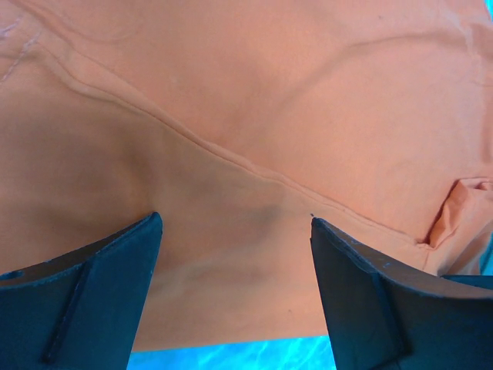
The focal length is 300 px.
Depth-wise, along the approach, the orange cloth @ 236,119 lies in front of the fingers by 2.0 inches.
